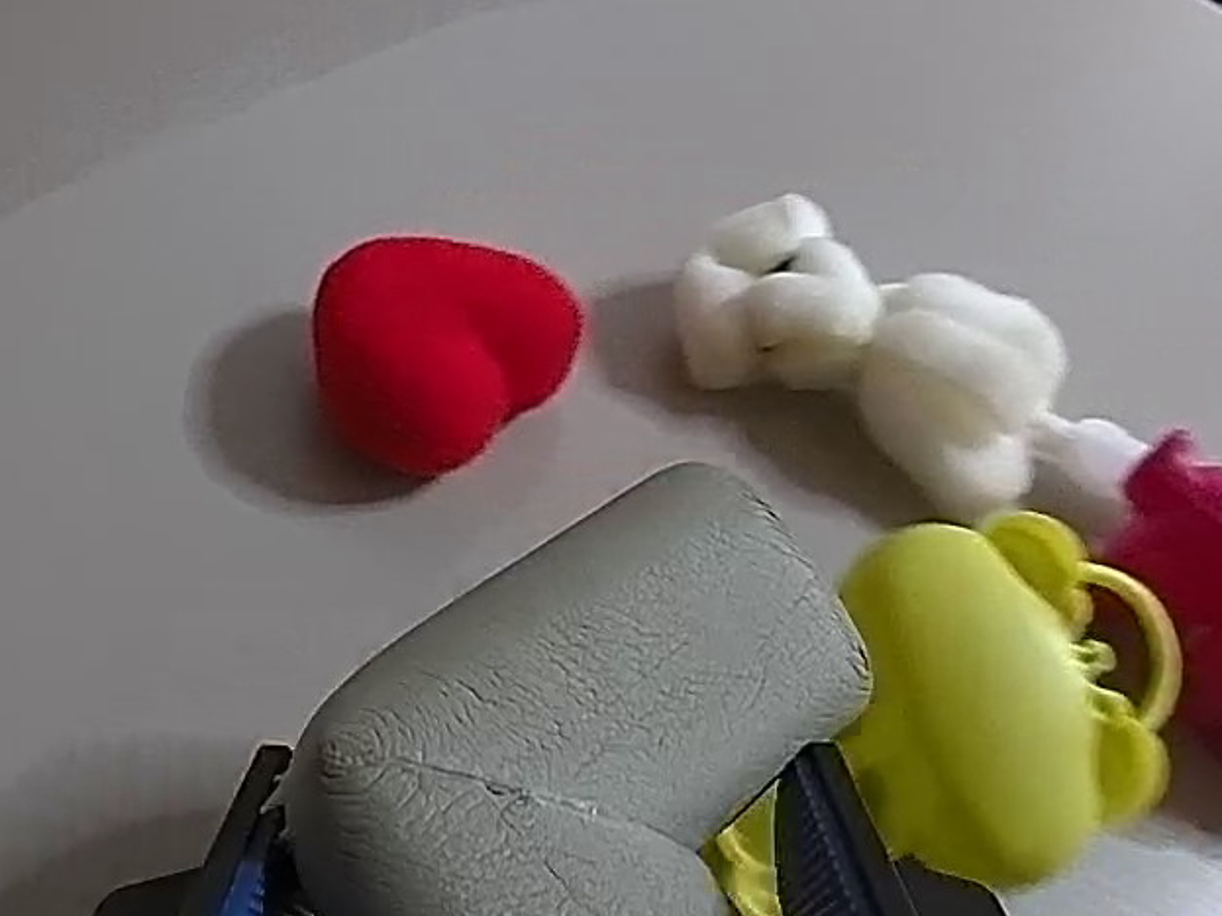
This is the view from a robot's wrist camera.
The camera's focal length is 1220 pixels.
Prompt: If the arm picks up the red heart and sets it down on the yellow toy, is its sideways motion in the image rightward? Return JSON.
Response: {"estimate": "yes"}

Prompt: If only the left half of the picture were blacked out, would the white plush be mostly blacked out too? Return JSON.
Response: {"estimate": "no"}

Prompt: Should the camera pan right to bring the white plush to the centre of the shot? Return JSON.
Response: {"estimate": "yes"}

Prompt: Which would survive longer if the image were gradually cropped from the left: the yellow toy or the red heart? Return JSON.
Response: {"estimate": "the yellow toy"}

